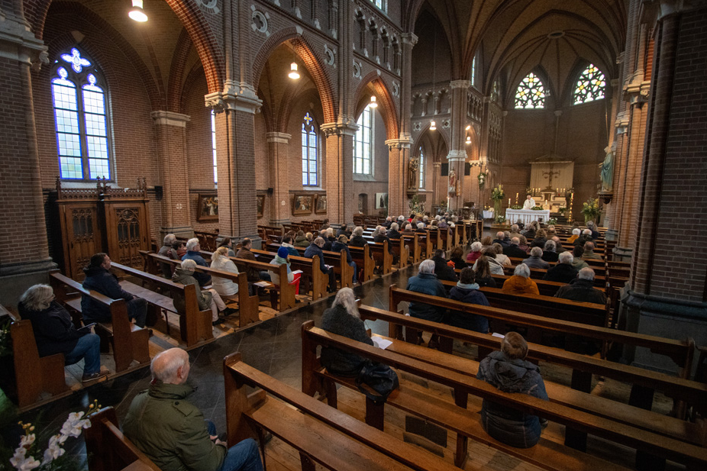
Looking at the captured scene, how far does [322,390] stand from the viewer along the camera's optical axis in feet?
12.2

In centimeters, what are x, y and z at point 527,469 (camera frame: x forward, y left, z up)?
(291, -140, -189)

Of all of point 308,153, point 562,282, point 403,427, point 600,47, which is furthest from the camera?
point 600,47

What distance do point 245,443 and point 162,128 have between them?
12.8 m

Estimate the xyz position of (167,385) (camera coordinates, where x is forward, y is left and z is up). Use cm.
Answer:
(210, 107, -86)

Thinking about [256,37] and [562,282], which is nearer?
[562,282]

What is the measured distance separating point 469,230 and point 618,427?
619 inches

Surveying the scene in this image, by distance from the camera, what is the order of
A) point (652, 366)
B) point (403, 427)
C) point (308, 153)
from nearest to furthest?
point (403, 427) < point (652, 366) < point (308, 153)

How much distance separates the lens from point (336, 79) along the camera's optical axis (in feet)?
45.5

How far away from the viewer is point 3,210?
19.9ft

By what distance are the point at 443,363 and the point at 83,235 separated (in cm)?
1033

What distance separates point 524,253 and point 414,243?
3.15 m

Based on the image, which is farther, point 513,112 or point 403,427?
point 513,112

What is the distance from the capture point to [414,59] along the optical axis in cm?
2471

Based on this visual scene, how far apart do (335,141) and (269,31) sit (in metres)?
4.58

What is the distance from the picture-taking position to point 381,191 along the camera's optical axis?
25046 millimetres

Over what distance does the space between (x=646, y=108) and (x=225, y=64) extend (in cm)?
1088

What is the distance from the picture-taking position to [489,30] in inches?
976

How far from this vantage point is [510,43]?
2636 centimetres

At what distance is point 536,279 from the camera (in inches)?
245

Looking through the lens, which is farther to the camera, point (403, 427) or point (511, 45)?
point (511, 45)

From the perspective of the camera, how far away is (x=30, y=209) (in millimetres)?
6367

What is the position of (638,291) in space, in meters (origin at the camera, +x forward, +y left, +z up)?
(4.75, -3.77, -0.75)
